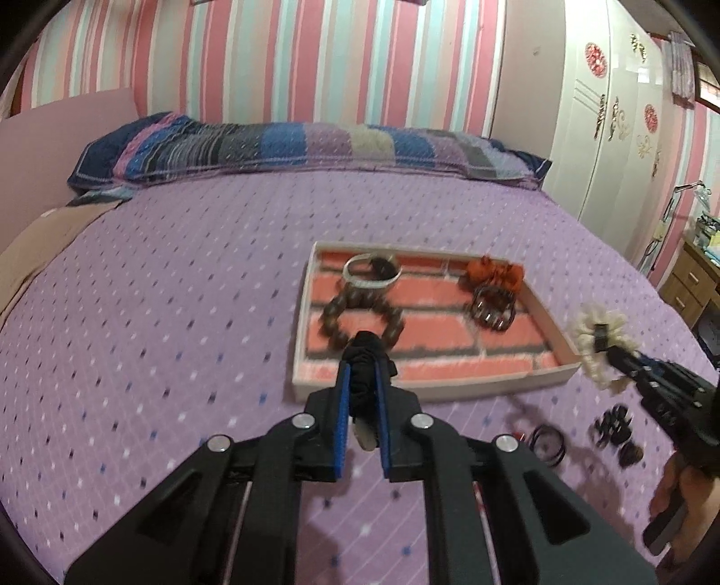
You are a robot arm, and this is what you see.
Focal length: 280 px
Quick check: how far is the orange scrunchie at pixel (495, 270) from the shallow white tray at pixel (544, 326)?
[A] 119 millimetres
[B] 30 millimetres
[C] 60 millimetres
[A] 119 millimetres

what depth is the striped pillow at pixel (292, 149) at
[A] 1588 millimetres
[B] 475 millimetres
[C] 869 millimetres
[C] 869 millimetres

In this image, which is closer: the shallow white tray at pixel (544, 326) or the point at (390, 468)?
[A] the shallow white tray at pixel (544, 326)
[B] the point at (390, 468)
[B] the point at (390, 468)

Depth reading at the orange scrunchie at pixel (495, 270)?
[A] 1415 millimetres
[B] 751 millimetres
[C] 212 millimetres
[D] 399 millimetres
[D] 399 millimetres

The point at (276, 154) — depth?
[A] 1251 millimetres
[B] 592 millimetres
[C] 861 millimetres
[C] 861 millimetres

